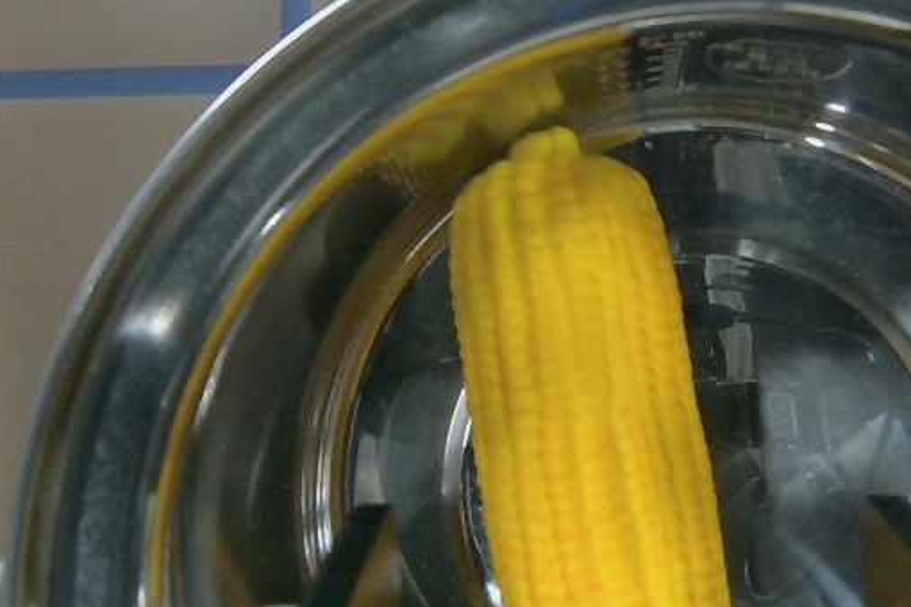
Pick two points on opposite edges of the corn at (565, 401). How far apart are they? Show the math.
Real size: about 4.8 cm
Opposite edges: (472, 416), (691, 382)
Apparent size = sqrt((691 - 472)^2 + (416 - 382)^2) = 222 px
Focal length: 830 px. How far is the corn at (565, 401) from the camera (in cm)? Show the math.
Depth = focal length * real size / apparent size = 830 * 4.8 / 222 = 17.9 cm
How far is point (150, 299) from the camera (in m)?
0.141
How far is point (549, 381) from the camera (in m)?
0.169
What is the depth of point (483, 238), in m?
0.175
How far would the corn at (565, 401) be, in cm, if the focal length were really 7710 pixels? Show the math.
Depth = focal length * real size / apparent size = 7710 * 4.8 / 222 = 166.7 cm
